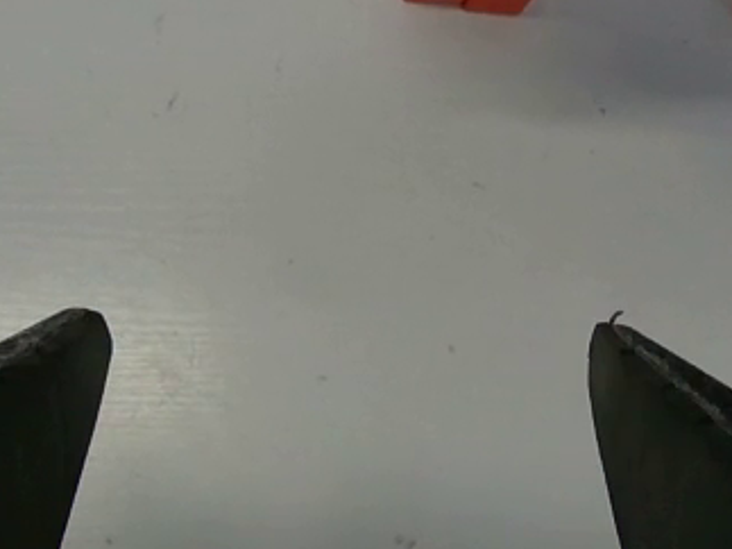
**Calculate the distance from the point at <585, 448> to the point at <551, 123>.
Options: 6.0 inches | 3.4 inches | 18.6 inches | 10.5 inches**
6.0 inches

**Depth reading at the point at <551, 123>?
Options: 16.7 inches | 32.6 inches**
16.7 inches

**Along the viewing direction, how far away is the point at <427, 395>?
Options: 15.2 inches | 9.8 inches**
15.2 inches

